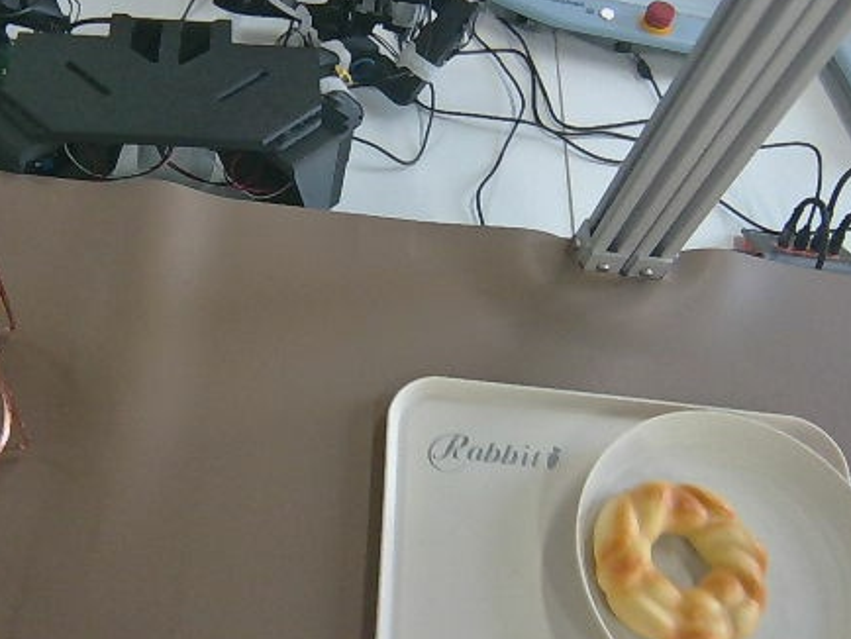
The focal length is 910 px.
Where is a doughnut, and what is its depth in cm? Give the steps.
Location: (702, 618)
Endpoints: (595, 563), (765, 572)
Span in the image = sqrt((765 - 595)^2 + (572 - 563)^2) = 170 px
Actual span: about 10.0 cm
Distance = focal length * actual span / span in the image = 910 * 10.0 / 170 = 53.5 cm
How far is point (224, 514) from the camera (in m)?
0.556
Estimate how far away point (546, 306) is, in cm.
65.8
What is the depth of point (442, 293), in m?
0.655
